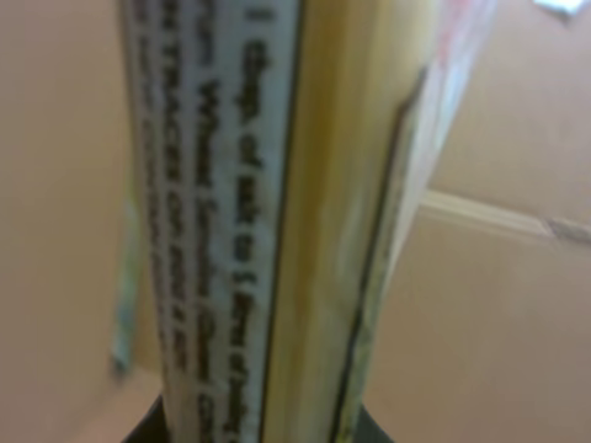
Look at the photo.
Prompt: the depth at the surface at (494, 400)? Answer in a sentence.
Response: The camera is separated from the surface at (494, 400) by 21.2 in.

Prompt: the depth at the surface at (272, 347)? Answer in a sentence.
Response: The camera is separated from the surface at (272, 347) by 2.5 in.

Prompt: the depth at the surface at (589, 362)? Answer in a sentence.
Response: The camera is separated from the surface at (589, 362) by 19.8 in.

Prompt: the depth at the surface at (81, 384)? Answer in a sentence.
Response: The camera is separated from the surface at (81, 384) by 22.4 in.

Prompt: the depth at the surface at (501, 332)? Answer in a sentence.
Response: The camera is separated from the surface at (501, 332) by 20.8 in.

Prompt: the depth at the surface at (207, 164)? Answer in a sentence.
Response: The camera is separated from the surface at (207, 164) by 2.1 in.

